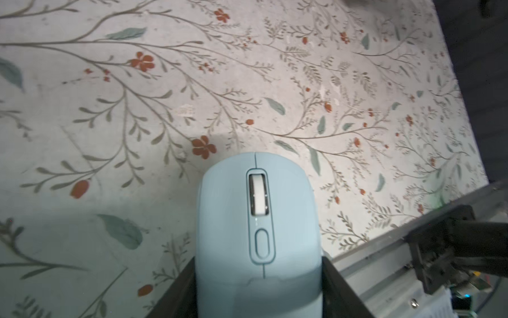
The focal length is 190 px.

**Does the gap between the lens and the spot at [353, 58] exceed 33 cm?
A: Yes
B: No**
B

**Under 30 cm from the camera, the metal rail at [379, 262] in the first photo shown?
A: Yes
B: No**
A

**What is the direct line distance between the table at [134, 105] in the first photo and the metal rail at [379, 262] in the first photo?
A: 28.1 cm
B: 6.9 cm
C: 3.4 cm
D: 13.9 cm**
A

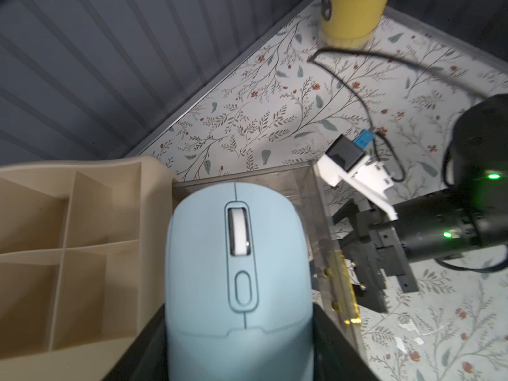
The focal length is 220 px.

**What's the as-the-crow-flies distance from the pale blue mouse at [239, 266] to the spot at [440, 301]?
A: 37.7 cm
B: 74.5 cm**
A

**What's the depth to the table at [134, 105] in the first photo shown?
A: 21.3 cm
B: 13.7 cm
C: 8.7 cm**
B

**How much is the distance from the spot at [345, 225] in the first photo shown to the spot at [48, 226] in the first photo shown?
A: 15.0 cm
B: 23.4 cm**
B

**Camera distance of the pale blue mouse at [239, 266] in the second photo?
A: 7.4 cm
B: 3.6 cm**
A

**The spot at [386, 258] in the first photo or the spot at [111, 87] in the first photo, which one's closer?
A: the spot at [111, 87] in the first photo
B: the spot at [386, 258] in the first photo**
A

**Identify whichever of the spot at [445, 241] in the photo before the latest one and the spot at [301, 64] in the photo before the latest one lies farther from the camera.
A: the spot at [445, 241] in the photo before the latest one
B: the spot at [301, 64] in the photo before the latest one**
A

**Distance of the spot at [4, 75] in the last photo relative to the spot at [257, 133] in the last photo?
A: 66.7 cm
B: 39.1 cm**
B

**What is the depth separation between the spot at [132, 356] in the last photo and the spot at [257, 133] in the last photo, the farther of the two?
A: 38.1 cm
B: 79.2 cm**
A

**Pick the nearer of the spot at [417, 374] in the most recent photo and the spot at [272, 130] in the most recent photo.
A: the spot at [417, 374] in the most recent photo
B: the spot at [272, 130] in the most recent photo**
A

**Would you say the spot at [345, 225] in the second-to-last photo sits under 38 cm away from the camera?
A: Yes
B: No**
A

